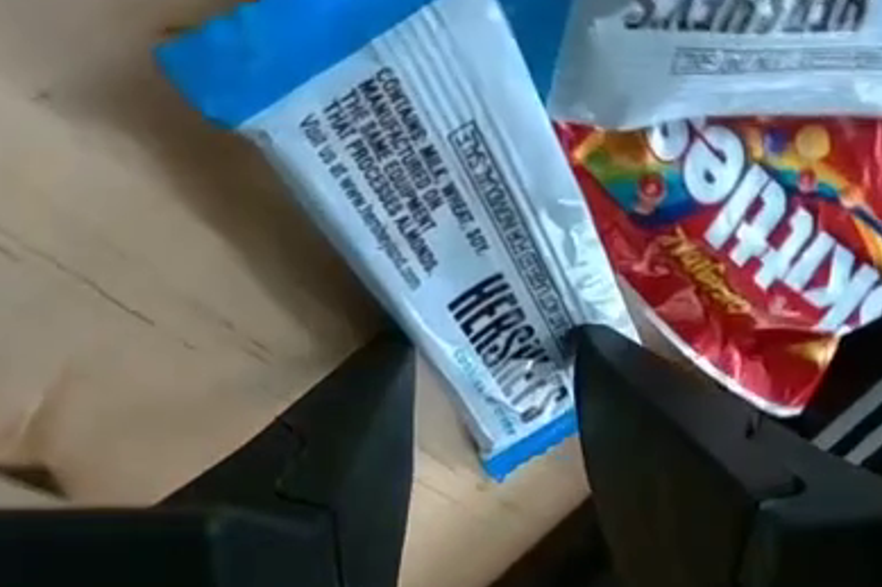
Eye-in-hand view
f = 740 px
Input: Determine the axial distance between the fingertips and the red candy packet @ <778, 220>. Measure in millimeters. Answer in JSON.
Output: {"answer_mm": 6}
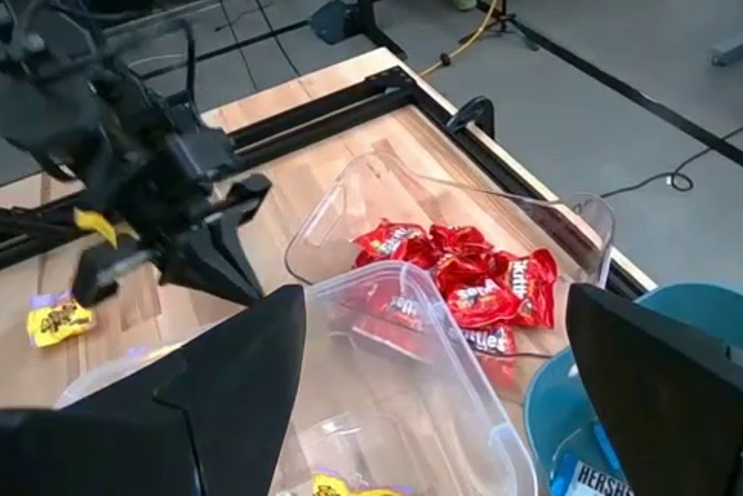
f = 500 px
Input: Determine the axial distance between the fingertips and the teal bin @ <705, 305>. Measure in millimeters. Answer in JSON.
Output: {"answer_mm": 206}
